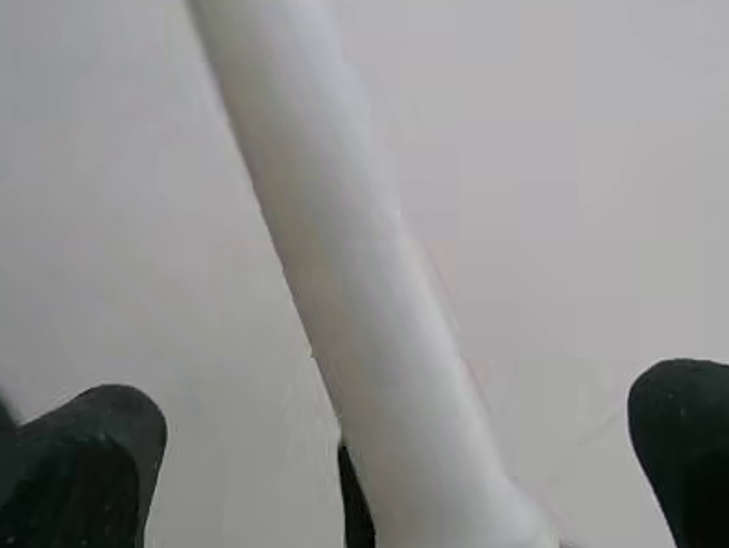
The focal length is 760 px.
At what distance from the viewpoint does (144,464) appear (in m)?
0.089

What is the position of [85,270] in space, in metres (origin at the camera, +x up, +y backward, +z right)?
(0.004, -0.787, -0.295)

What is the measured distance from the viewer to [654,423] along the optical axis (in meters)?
0.095

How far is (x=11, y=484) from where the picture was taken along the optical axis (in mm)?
68

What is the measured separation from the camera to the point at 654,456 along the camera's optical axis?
0.311ft

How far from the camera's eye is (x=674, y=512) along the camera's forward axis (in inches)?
3.48

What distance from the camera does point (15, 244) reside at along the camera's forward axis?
795mm

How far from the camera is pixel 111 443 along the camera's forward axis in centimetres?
8.0

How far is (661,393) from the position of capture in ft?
0.313

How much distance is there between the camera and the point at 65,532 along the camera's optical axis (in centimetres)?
6.7
